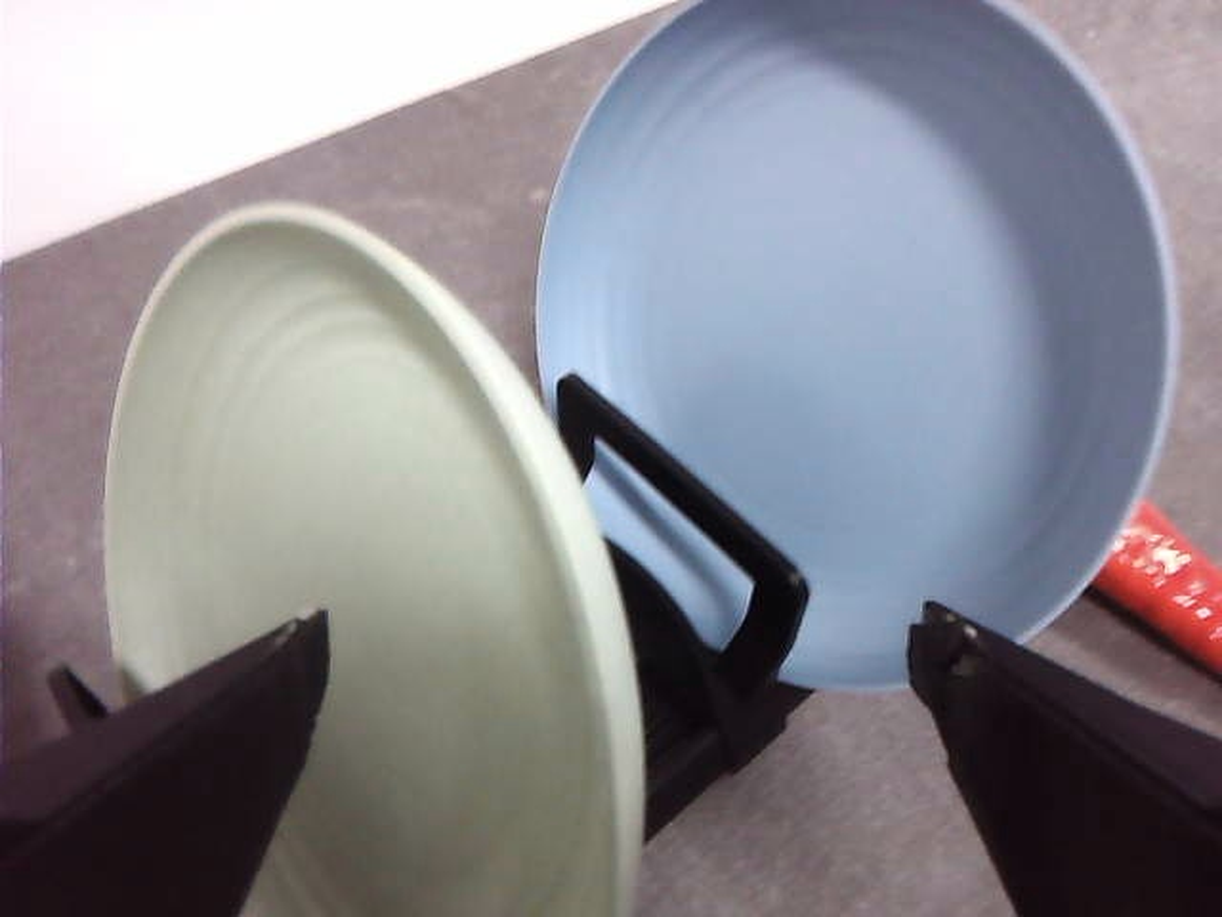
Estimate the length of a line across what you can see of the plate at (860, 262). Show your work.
Physical span ≈ 19.2 cm
Opposite edges: (653, 36), (1095, 568)
Apparent span = √((1095 - 653)² + (568 - 36)²) = 692 px
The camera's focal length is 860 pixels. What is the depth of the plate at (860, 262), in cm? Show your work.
Distance from the camera = focal length × physical span / apparent span = 860 × 19.2 / 692 = 23.9 cm
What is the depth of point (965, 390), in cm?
23.0
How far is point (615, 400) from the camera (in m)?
0.307
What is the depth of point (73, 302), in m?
0.438
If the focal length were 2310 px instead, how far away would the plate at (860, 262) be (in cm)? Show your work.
Distance from the camera = focal length × physical span / apparent span = 2310 × 19.2 / 692 = 64.1 cm
